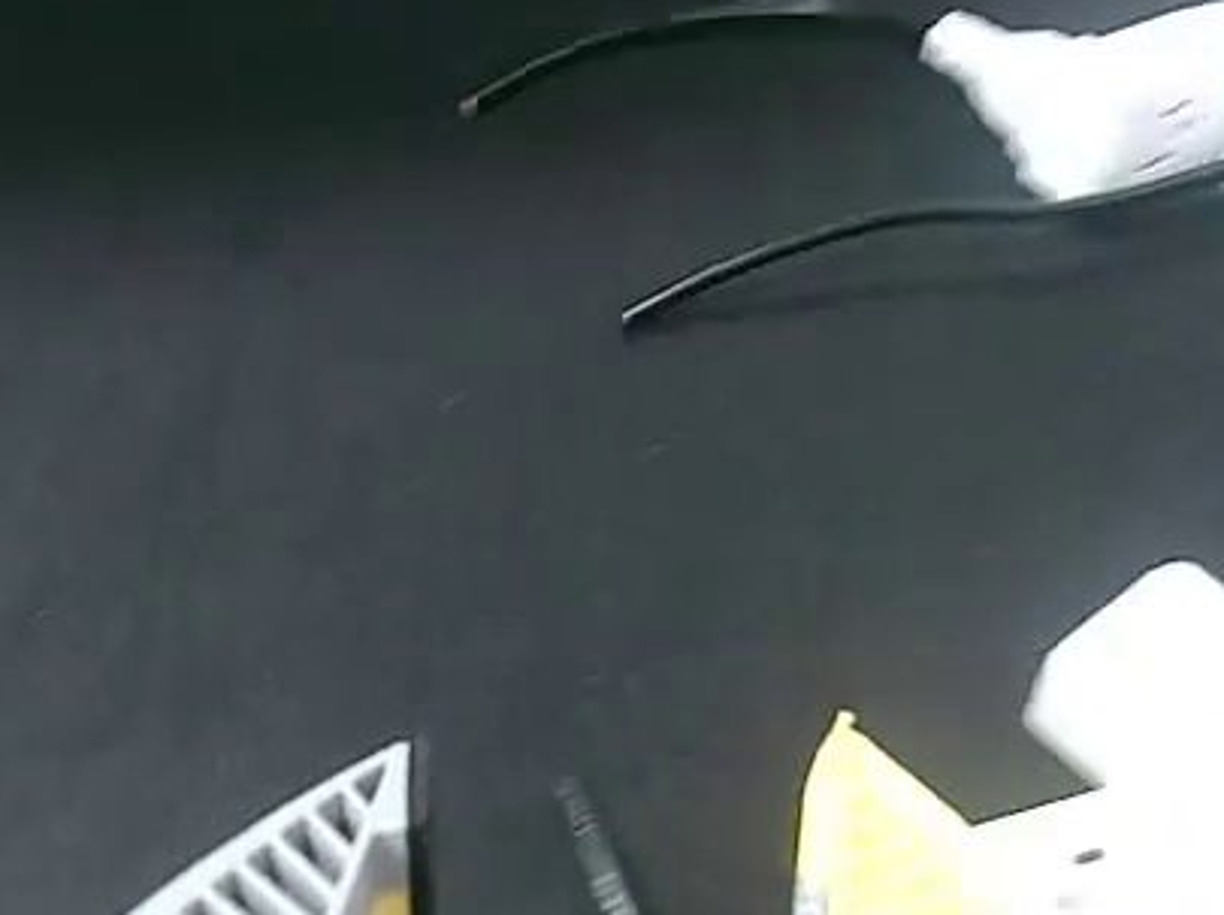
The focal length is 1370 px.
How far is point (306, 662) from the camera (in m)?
0.234
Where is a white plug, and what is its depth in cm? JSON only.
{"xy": [1140, 104], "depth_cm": 27.6}
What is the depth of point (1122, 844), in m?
0.185
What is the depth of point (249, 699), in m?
0.231
